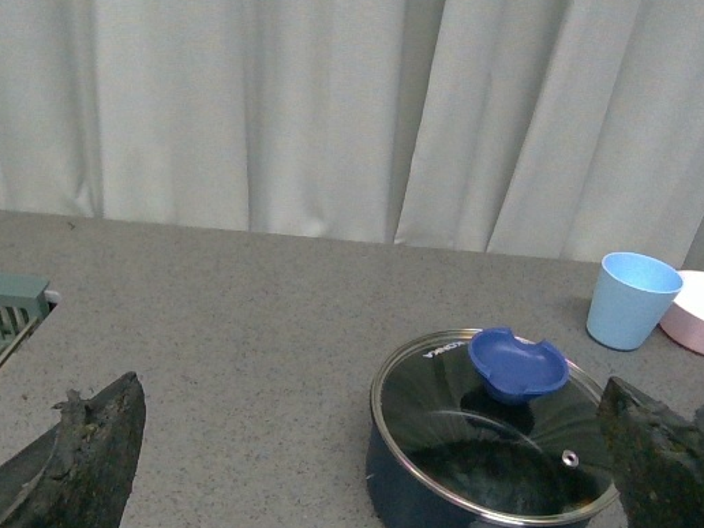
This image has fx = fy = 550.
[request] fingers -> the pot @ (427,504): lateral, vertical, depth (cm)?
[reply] Looks like 5.5 cm right, 20.3 cm down and 13.8 cm forward.
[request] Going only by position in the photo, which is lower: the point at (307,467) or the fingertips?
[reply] In the photo, the point at (307,467) appears lower than the fingertips.
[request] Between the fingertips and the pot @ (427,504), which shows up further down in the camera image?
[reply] The pot @ (427,504) is further down in the camera image.
